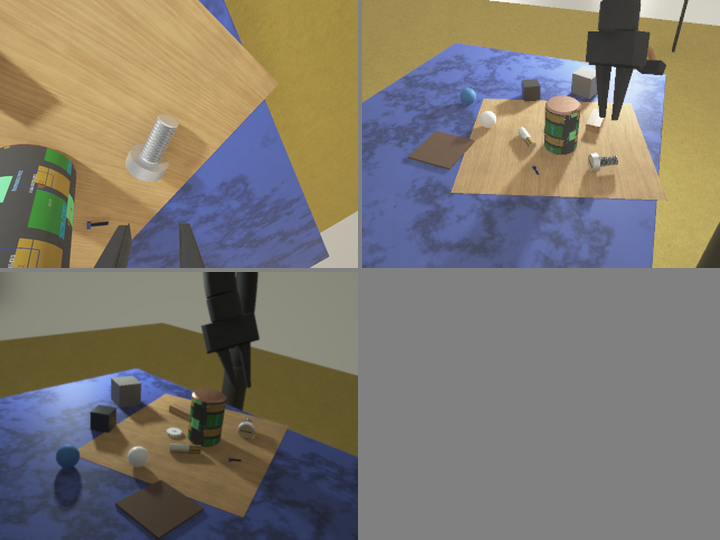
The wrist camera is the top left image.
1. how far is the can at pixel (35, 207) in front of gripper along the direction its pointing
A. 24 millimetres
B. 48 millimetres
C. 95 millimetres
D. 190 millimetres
A. 24 millimetres
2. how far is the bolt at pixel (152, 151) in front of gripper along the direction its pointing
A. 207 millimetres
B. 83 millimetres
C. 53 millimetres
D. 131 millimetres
B. 83 millimetres
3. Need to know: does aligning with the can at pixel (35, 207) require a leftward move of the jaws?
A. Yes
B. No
A. Yes
